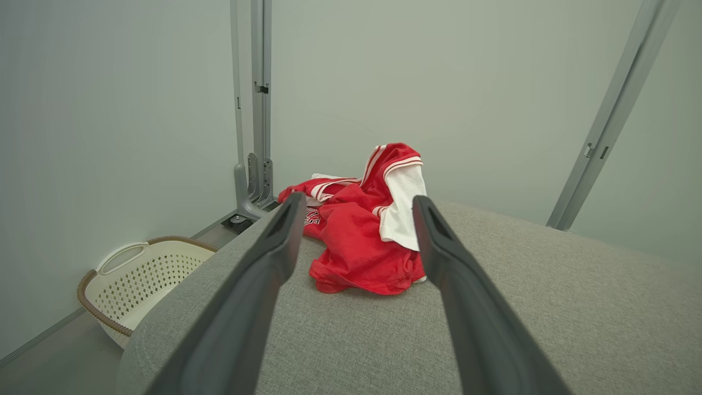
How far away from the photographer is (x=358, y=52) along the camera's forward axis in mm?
654

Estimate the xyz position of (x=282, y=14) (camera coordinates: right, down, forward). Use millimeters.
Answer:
(-166, -427, 649)

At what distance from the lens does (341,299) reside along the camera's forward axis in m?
0.282

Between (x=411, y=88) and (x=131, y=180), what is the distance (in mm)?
662

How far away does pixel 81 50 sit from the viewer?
42.1cm

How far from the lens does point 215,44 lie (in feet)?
2.125

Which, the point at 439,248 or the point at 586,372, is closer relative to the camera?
the point at 439,248

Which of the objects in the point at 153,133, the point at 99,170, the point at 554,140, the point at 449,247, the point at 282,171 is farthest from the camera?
the point at 282,171

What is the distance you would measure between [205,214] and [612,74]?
3.529 feet

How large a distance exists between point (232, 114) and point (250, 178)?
0.744ft

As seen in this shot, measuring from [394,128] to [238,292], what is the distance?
2.277ft

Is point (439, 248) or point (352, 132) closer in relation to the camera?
point (439, 248)

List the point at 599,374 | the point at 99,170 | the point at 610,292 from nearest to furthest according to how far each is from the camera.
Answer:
the point at 599,374, the point at 610,292, the point at 99,170

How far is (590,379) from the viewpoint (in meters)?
0.224

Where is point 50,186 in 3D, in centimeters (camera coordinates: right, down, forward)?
(-49.4, -0.2, 41.4)

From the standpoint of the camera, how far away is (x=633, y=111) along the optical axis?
59.4 centimetres

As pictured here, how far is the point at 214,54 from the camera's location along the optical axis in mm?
652

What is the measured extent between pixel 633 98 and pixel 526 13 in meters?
0.322

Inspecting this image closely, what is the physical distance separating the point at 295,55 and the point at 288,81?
0.226 ft

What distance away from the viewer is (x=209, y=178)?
0.736 metres

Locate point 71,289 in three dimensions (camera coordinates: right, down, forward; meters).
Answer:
(-0.526, 0.192, 0.475)

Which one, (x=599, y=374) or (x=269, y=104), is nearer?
(x=599, y=374)

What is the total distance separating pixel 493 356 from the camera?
0.056 m
